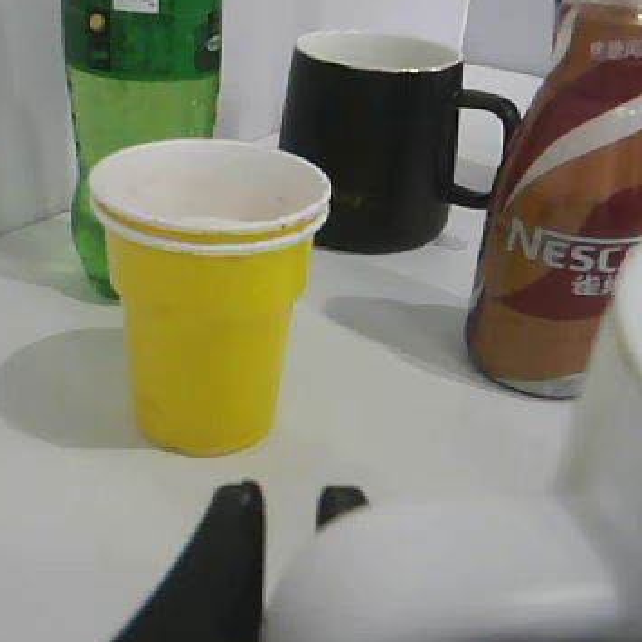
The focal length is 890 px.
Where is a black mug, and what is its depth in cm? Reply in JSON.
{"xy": [373, 102], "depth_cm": 38.9}
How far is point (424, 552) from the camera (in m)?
0.07
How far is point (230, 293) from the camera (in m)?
0.24
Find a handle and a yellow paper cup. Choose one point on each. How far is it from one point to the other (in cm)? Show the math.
Handle: pixel (402, 586), depth ≈ 7.1 cm
Yellow paper cup: pixel (205, 304), depth ≈ 24.7 cm
Difference in the image plane ≈ 3.7 cm
Depth difference = 24.7 - 7.1 = 17.6 cm
Straight-line distance = sqrt(difference in the image plane^2 + depth difference^2) = sqrt(3.7^2 + 17.6^2) = 18.0 cm
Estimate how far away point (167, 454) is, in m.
0.28
